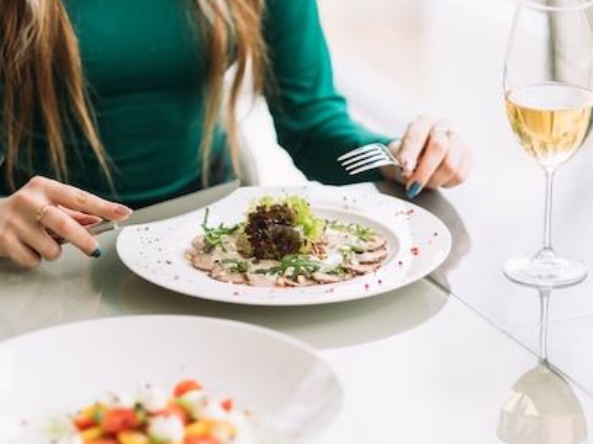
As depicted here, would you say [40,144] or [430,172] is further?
[40,144]

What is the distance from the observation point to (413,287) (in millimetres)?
1186

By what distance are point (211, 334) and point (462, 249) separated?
391mm

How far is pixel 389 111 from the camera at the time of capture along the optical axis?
410 cm

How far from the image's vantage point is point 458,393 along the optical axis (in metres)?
0.98

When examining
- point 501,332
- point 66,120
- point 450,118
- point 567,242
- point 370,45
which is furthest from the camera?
point 370,45

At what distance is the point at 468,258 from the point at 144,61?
721 millimetres

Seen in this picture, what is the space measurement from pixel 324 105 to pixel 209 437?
1.10 m

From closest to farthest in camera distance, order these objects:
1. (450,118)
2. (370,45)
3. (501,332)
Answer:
(501,332)
(450,118)
(370,45)

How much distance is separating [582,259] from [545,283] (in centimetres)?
8

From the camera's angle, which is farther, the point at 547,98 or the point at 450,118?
the point at 450,118

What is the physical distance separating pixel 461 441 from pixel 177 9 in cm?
105

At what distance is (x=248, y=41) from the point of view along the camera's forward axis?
1794mm

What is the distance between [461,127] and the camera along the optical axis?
11.5ft

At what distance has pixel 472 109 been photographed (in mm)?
3421

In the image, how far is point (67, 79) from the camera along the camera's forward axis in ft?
5.67

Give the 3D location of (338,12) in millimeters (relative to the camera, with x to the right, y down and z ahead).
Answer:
(164, -813, 4771)

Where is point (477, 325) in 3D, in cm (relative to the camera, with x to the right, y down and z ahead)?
(16, 9, 111)

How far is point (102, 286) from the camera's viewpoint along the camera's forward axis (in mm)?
1211

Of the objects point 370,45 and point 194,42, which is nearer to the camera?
point 194,42

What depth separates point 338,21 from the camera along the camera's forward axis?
15.7ft

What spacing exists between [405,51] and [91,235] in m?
3.58

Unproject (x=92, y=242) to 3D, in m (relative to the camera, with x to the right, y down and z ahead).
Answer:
(-0.20, 0.02, 1.22)
